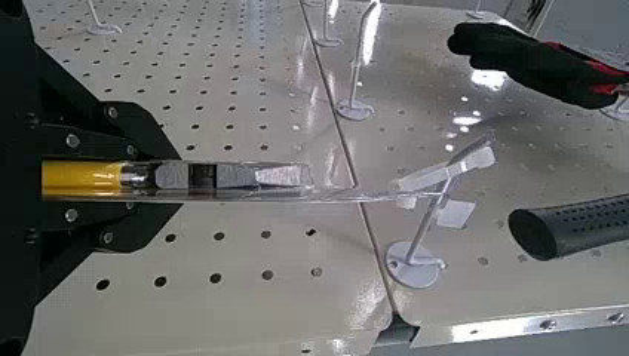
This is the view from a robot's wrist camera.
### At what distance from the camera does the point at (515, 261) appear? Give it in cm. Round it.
Close to 21 centimetres.

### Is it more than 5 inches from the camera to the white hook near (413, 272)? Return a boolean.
True

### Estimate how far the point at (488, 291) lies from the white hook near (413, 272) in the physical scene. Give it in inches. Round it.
It's about 2 inches.

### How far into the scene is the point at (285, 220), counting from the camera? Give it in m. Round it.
0.21 metres or so.

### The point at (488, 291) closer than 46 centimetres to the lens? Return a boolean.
True

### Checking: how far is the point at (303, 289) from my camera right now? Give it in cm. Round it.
The depth is 18 centimetres.

